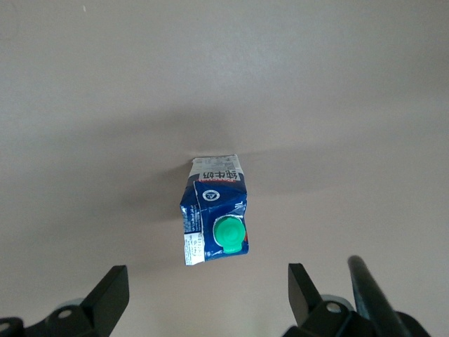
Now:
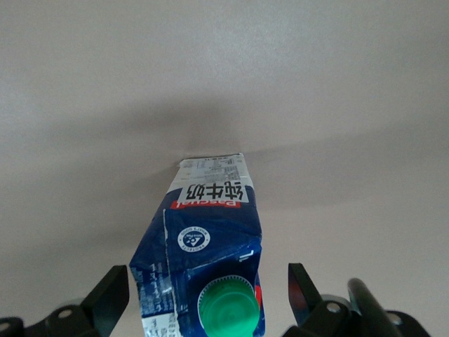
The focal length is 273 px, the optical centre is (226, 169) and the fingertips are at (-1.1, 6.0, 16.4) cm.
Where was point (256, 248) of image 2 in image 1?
[244, 199]
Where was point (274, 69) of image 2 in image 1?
[266, 82]
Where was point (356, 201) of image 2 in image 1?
[323, 189]
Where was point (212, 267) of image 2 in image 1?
[221, 208]
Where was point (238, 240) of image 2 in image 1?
[234, 196]
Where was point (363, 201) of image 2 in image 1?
[328, 190]
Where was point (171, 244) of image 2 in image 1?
[199, 197]
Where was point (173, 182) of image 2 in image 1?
[191, 171]
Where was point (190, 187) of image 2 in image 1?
[204, 173]
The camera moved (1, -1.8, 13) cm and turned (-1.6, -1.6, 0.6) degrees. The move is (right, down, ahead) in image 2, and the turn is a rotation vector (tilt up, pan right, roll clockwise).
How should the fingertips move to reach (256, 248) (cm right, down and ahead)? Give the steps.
Same point in image 1: (244, 199)
Lens distortion: small
Corrected for the turn = (244, 199) rotated by (1.6, 1.6, -0.6) degrees = (252, 191)
Disparity in y = 191 - 248 = -57 px
Pixels from centre = 191 - 169 = 22 px
Depth = (focal length · move down - pixels from centre · move ahead) / disparity = (273 · (-1.8) - 22 · 13) / (-57) = (-491.4 - 286) / (-57) = -777.4 / (-57) = 13.6 cm
Right of the camera = (x - centre x) · depth / focal length = (256 - 226) · 13.6 / 273 = 1.5 cm
Down from the camera = (y - centre y) · depth / focal length = (248 - 169) · 13.6 / 273 = 3.9 cm
Offset = (right, down, depth) - fingertips = (1.5, 3.9, 13.6) - (-1.1, 6.0, 16.4) = (2.6, -2.1, -2.8) cm
Between the fingers? no
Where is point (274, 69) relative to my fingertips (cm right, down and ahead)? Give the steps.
Same point in image 1: (266, 82)
Lens distortion: small
Corrected for the turn = (266, 82) rotated by (1.6, 1.6, -0.6) degrees = (273, 73)
Disparity in y = 73 - 69 = 4 px, too small to triangulate
Depth by eye ≈ 28.9 cm
Right of the camera = (x - centre x) · depth / focal length = (274 - 226) · 28.9 / 273 = 5.1 cm
Down from the camera = (y - centre y) · depth / focal length = (69 - 169) · 28.9 / 273 = -10.6 cm
Offset = (right, down, depth) - fingertips = (5.1, -10.6, 28.9) - (-1.1, 6.0, 16.4) = (6.2, -16.6, 12.5) cm
Between the fingers? no
